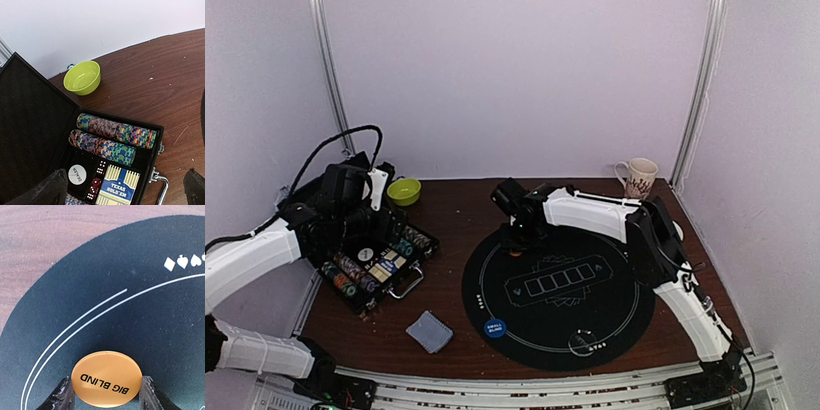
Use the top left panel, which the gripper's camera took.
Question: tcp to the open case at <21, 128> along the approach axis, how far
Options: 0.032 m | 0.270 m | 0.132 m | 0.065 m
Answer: 0.132 m

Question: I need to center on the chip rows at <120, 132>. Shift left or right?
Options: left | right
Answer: left

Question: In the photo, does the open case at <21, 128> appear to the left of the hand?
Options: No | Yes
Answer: Yes

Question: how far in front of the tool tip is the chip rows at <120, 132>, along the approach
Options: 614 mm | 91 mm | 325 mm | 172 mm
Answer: 172 mm

